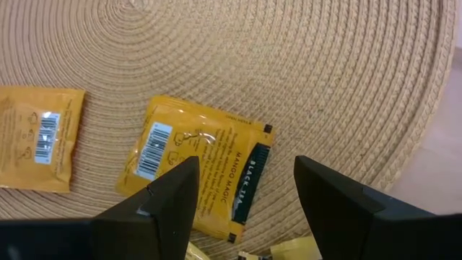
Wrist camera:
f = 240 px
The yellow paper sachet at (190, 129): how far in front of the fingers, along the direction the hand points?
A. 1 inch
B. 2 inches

A. 1 inch

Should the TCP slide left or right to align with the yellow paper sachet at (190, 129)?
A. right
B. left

B. left

